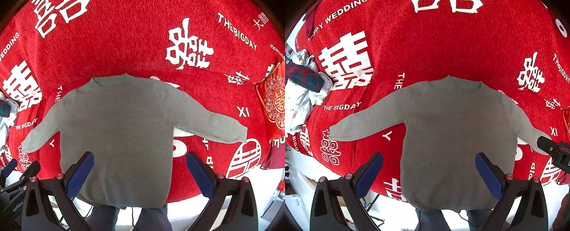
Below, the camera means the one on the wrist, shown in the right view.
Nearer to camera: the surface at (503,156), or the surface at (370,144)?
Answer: the surface at (503,156)
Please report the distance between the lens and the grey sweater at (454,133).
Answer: 34 cm
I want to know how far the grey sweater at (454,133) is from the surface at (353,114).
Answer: 42 cm
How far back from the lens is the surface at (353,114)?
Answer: 40 cm
